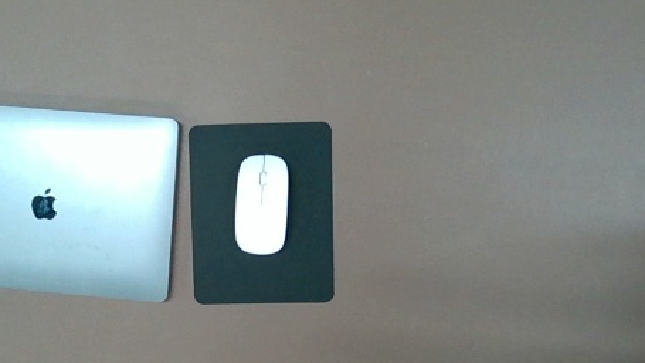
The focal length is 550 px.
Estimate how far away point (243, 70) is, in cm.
62.9
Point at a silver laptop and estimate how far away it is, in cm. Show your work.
Pixel: (50, 200)
Edges: (37, 289), (50, 110)
Apparent span = √((50 - 37)² + (289 - 110)²) = 179 px
Real span ≈ 21.1 cm
Distance from the camera = focal length × real span / apparent span = 550 × 21.1 / 179 = 64.8 cm
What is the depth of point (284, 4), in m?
0.62
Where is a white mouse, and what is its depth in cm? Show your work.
Pixel: (261, 196)
Edges: (262, 155), (262, 254)
Apparent span = 254 - 155 = 99 px
Real span ≈ 11.3 cm
Distance from the camera = focal length × real span / apparent span = 550 × 11.3 / 99 = 62.8 cm
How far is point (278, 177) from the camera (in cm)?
62.1
